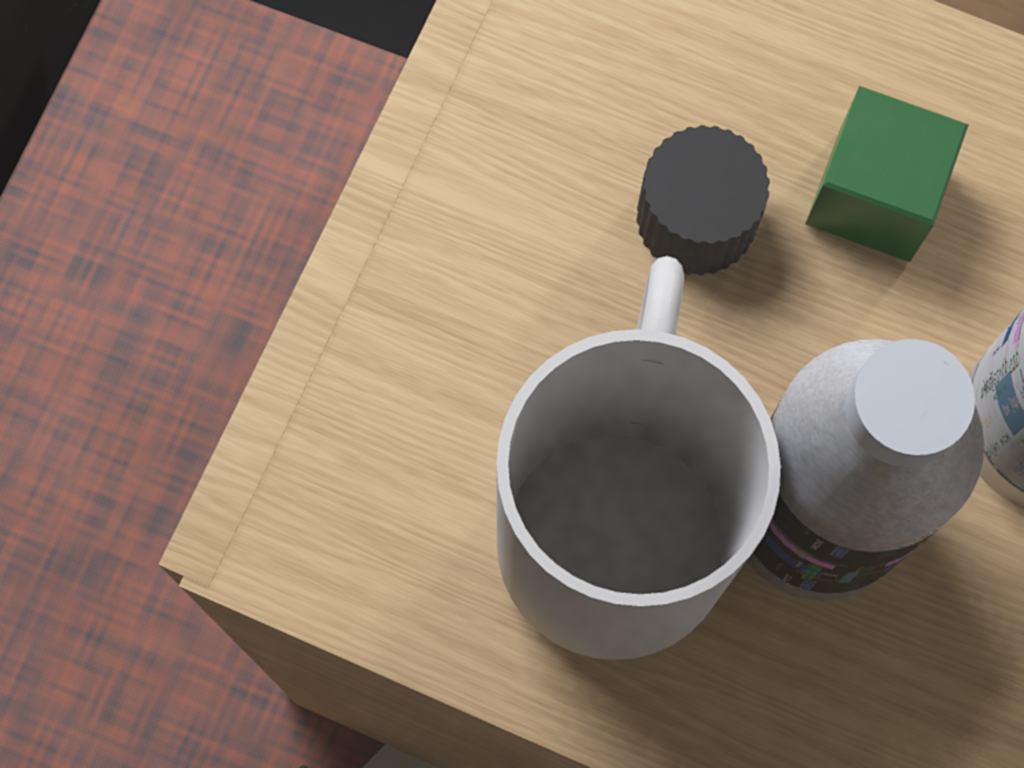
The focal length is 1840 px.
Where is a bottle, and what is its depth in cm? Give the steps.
Pixel: (867, 464)
Endpoints: (779, 455), (974, 487)
Span in the image = sqrt((974 - 779)**2 + (487 - 455)**2) = 198 px
Real span ~ 5.2 cm
Distance = focal length * real span / span in the image = 1840 * 5.2 / 198 = 48.3 cm
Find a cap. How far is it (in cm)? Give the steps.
Pixel: (702, 199)
Endpoints: (643, 177), (759, 221)
Span in the image = sqrt((759 - 643)**2 + (221 - 177)**2) = 124 px
Real span ~ 4.0 cm
Distance = focal length * real span / span in the image = 1840 * 4.0 / 124 = 59.4 cm
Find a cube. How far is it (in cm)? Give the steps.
Pixel: (887, 174)
Endpoints: (862, 244), (912, 105)
Span in the image = sqrt((912 - 862)**2 + (244 - 105)**2) = 148 px
Real span ~ 4.9 cm
Distance = focal length * real span / span in the image = 1840 * 4.9 / 148 = 60.9 cm
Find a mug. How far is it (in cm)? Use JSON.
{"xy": [632, 484], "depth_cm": 59.5}
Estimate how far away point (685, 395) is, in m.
0.535
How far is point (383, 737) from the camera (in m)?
0.887
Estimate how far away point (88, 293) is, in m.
0.996
